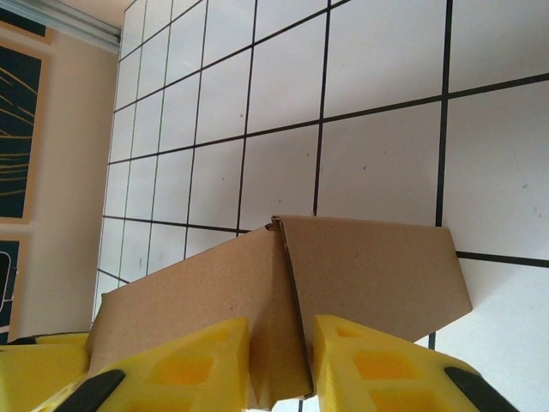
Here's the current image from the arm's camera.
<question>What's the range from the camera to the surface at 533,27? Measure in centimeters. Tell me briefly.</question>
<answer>18.7 cm.</answer>
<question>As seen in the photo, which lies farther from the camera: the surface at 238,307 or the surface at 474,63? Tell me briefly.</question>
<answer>My answer is the surface at 474,63.</answer>
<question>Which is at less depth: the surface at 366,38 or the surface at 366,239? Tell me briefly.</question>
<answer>The surface at 366,239 is closer to the camera.</answer>
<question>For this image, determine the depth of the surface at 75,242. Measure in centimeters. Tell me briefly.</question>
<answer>It's roughly 69.1 cm from the lens.</answer>
